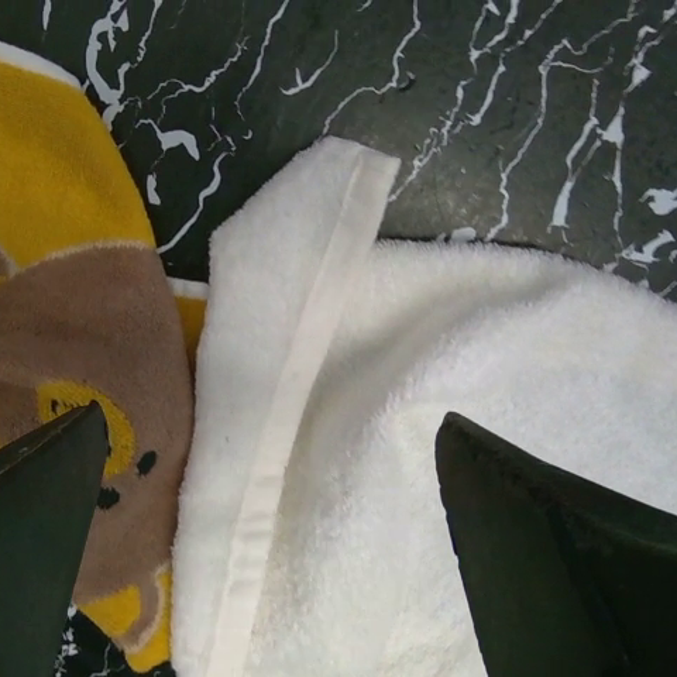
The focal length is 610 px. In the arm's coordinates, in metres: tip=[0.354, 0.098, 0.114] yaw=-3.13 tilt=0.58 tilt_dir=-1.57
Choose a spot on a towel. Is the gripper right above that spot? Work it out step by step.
Towel: pixel (371, 337)
Going straight down, the gripper lands at: (269, 336)
Error right in the picture ≈ 0.039 m
Error up in the picture ≈ -0.004 m
Picture right, in the arm's axes = (cos(yaw), sin(yaw)) = (cos(-3.13), sin(-3.13)) = (-1.000, -0.012)
Picture up, in the arm's axes = (-sin(yaw), cos(yaw)) = (0.012, -1.000)
Move = error right · picture right + error up · picture up = 0.039 · (-1.000, -0.012) + (-0.004) · (0.012, -1.000) = (-0.039, 0.004) m
Goal = tip + move = (0.354, 0.098) + (-0.039, 0.004) = (0.315, 0.102) m
Distance to move = √((-0.039)² + 0.004²) = 0.039 m
Lined up (within 0.02 m)? 0.039 ≥ 0.02, so no
